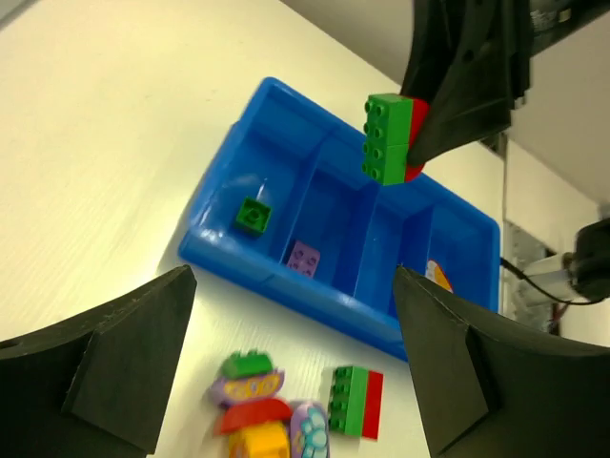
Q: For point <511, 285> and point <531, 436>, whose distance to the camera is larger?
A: point <511, 285>
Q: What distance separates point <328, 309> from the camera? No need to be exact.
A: about 365 mm
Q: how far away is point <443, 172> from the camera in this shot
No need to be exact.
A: about 601 mm
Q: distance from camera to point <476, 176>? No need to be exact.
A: about 639 mm
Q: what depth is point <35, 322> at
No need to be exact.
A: about 295 mm
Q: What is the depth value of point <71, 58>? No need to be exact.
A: about 386 mm
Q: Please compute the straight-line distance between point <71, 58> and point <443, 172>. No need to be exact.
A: about 519 mm
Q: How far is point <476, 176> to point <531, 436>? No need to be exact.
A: about 639 mm
